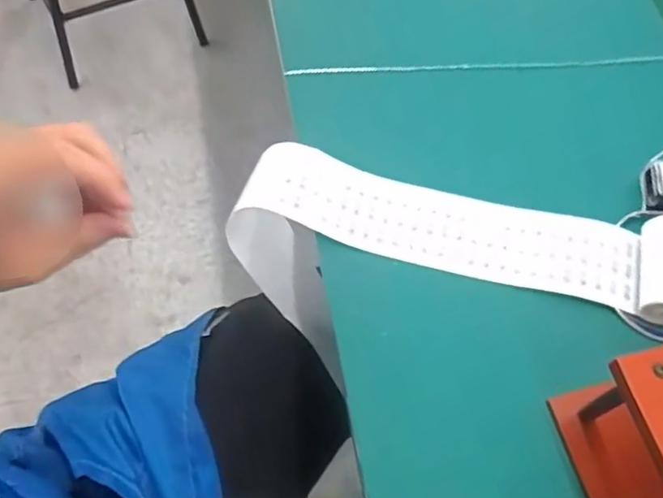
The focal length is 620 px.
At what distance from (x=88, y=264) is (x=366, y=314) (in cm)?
96.0

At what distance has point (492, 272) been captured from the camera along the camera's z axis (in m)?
0.44

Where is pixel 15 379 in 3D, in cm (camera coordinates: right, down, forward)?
(-58.4, 24.2, 112.0)

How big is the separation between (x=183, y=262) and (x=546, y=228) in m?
0.95

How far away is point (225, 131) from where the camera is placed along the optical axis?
4.755 ft

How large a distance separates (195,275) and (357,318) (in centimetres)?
87.0

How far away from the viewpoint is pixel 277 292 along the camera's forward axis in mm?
525

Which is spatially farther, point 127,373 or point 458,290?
point 127,373

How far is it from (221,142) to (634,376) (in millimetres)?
1229

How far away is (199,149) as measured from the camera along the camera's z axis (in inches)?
56.31

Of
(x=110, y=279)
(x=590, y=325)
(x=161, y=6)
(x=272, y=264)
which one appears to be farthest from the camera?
(x=161, y=6)

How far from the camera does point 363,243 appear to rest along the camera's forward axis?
0.45 metres

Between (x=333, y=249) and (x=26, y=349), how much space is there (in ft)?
3.04

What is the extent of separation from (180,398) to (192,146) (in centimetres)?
102.9

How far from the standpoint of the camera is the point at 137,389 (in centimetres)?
49.7

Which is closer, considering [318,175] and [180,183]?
[318,175]

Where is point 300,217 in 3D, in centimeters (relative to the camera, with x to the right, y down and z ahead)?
(-2.2, -2.2, 44.0)

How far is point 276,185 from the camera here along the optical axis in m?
0.44

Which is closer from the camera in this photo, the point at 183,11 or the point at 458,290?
the point at 458,290

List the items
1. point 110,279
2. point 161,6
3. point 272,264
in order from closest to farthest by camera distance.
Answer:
1. point 272,264
2. point 110,279
3. point 161,6

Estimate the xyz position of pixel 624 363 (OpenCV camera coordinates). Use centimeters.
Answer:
(14.7, 5.8, 31.2)

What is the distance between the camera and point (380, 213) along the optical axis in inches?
18.38

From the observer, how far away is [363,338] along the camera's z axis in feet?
1.51
